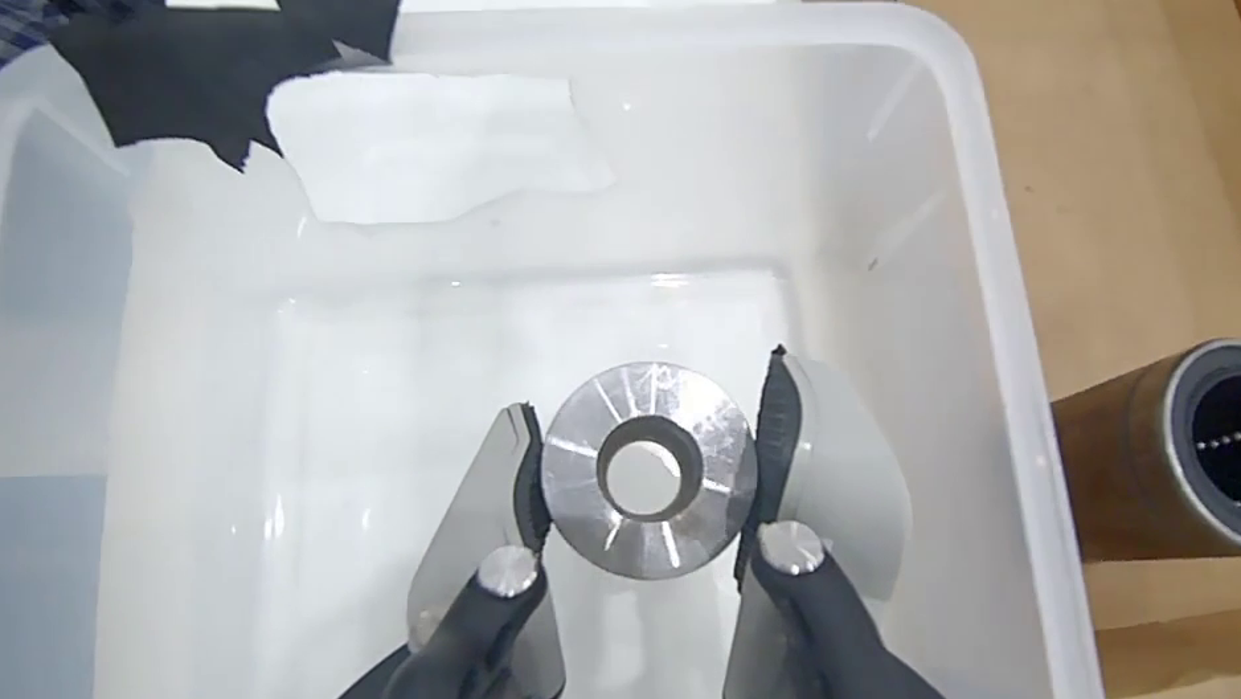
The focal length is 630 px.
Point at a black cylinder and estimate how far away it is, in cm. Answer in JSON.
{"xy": [1143, 470], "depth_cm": 14.2}
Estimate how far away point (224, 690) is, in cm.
18.0
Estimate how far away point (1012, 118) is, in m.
0.234
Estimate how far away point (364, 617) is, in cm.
18.7
